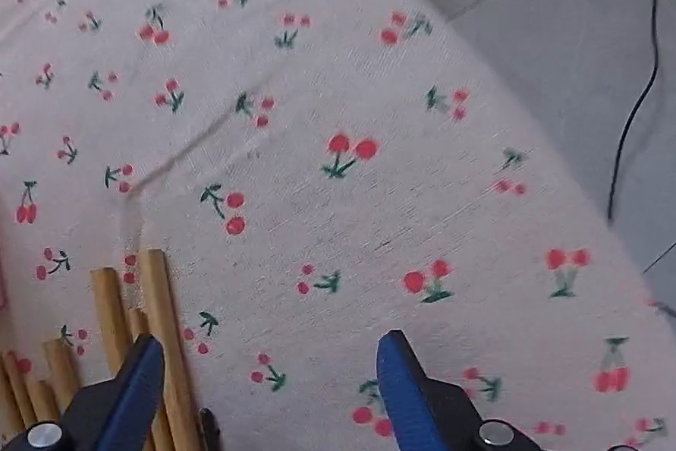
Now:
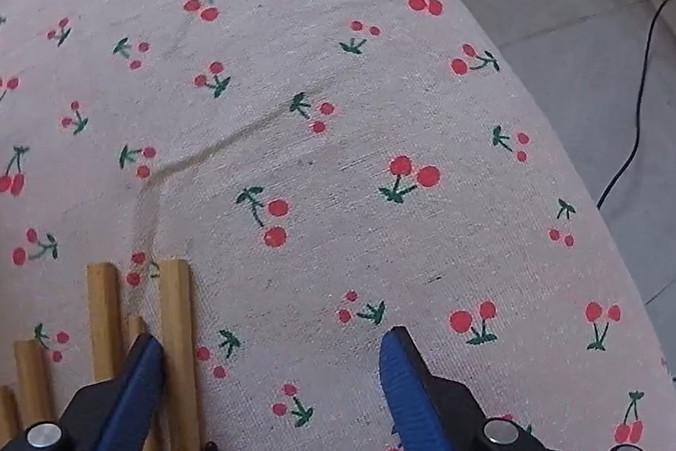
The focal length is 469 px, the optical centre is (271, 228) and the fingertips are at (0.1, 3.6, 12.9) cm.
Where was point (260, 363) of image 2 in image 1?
[236, 336]
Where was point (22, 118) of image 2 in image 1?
[27, 157]
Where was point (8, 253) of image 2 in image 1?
[32, 271]
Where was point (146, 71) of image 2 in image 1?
[116, 99]
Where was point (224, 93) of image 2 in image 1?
[180, 107]
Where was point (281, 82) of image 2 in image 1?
[226, 86]
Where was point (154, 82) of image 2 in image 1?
[124, 107]
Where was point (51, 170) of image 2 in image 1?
[55, 197]
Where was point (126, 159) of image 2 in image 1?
[110, 179]
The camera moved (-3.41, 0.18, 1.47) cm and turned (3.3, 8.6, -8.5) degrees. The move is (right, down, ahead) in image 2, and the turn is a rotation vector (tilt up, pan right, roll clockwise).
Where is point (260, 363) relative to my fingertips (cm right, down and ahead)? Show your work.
Same point in image 1: (236, 336)
Lens distortion: small
Corrected for the turn = (236, 336) rotated by (-3.3, -8.6, 8.5) degrees = (145, 356)
Parallax in x = 145 − 260 = -115 px
Pixels from centre = 145 − 271 = -126 px
Depth = (focal length × move right − pixels from centre × move ahead) / parallax = (469 × (-3.41) − (-126) × 1.47) / (-115) = (-1599.29 − (-185.22)) / (-115) = -1414.07 / (-115) = 12.3 cm
Right of the camera = (x − centre x) × depth / focal length = (260 − 271) × 12.3 / 469 = -0.3 cm
Down from the camera = (y − centre y) × depth / focal length = (363 − 228) × 12.3 / 469 = 3.5 cm
Offset = (right, down, depth) − fingertips = (-0.3, 3.5, 12.3) − (0.1, 3.6, 12.9) = (-0.4, -0.1, -0.6) cm
Is that point where the fingertips would close? yes
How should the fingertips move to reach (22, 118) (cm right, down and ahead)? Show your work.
Same point in image 1: (27, 157)
Lens distortion: significant, but it mostly cancels in the depth
Corrected for the turn = (27, 157) rotated by (-3.3, -8.6, 8.5) degrees = (-55, 135)
Parallax in x = -55 − 22 = -77 px
Pixels from centre = -55 − 271 = -326 px
Depth = (focal length × move right − pixels from centre × move ahead) / parallax = (469 × (-3.41) − (-326) × 1.47) / (-77) = (-1599.29 − (-479.22)) / (-77) = -1120.07 / (-77) = 14.5 cm
Right of the camera ≈ -8.8 cm
Down from the camera ≈ -3.9 cm
Offset = (right, down, depth) − fingertips = (-8.8, -3.9, 14.5) − (0.1, 3.6, 12.9) = (-8.9, -7.5, 1.6) cm
Is that point where the fingertips would close? no
